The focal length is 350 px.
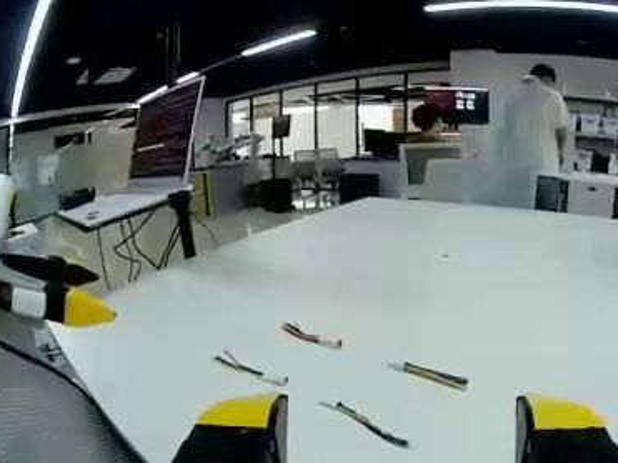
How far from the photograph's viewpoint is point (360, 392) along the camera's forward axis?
29.8 cm

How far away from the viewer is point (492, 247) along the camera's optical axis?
664 millimetres

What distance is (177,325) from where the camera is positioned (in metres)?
0.46

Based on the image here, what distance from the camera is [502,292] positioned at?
1.493 feet

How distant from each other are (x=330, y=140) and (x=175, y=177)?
18.996 ft

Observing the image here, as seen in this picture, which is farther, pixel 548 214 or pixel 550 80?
pixel 550 80

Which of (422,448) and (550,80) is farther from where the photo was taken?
(550,80)

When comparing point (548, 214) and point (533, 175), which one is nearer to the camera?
point (548, 214)

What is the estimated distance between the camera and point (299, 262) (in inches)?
26.68

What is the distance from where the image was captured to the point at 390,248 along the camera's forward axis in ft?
2.33

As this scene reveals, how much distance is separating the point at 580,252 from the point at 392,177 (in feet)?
14.32

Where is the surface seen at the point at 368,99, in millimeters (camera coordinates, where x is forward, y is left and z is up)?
(5948, -983, 2376)

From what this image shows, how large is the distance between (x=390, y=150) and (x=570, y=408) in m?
5.49

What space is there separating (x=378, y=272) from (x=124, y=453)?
477mm

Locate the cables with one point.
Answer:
[250,370]

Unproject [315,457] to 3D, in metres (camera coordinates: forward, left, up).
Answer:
(0.227, 0.004, -0.168)

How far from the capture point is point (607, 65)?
355.0cm

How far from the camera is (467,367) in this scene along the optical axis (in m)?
0.31
